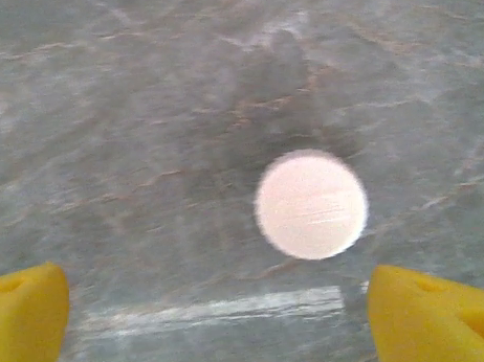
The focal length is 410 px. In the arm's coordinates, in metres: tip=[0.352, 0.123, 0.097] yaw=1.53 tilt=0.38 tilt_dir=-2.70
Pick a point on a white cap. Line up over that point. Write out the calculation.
White cap: at (310, 198)
Spot straight below the gripper: (252, 193)
Error right in the image ~ 0.023 m
Error up in the image ~ 0.003 m
Image right, in the arm's axes = (cos(yaw), sin(yaw)) = (cos(1.53), sin(1.53)) = (0.041, 0.999)
Image up, in the arm's axes = (-sin(yaw), cos(yaw)) = (-0.999, 0.041)
Move = error right * image right + error up * image up = 0.023 * (0.041, 0.999) + 0.003 * (-0.999, 0.041) = (-0.002, 0.023) m
Target = tip + move = (0.352, 0.123) + (-0.002, 0.023) = (0.350, 0.146) m
Distance to move = sqrt((-0.002)**2 + 0.023**2) = 0.023 m
Lined up to begin with (within 0.02 m)? 0.023 >= 0.02, so no
